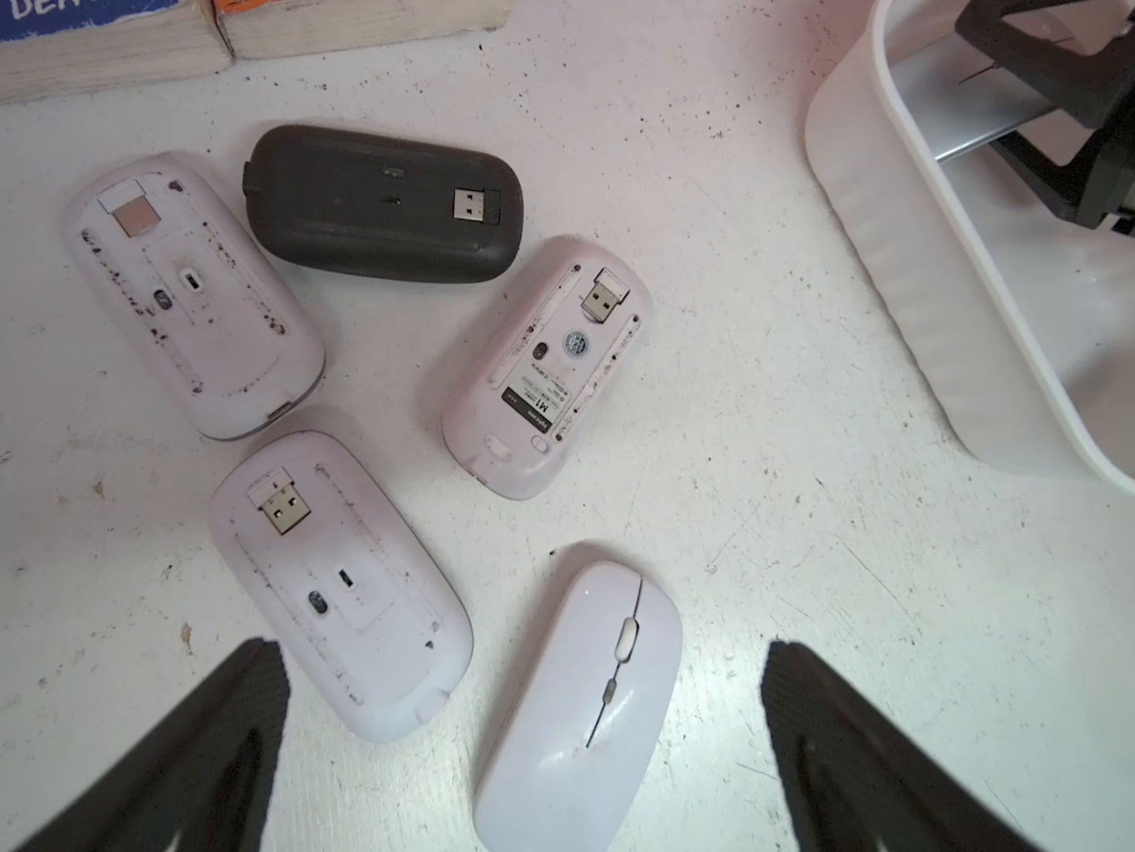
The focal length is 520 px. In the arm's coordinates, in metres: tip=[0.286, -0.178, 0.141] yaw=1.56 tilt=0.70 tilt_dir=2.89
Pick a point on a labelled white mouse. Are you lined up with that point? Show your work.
Labelled white mouse: at (562, 779)
Going straight down, the gripper lands at: (479, 571)
Offset right in the image: about 0.031 m
Offset up in the image: about -0.068 m
Image right, in the arm's axes = (cos(yaw), sin(yaw)) = (cos(1.56), sin(1.56)) = (0.011, 1.000)
Image up, in the arm's axes = (-sin(yaw), cos(yaw)) = (-1.000, 0.011)
Move = offset right * image right + offset up * image up = 0.031 * (0.011, 1.000) + (-0.068) * (-1.000, 0.011) = (0.068, 0.030) m
Goal = tip + move = (0.286, -0.178) + (0.068, 0.030) = (0.354, -0.148) m
Length of the move = sqrt(0.068^2 + 0.030^2) = 0.074 m
Lined up (within 0.02 m)? 0.074 >= 0.02, so no
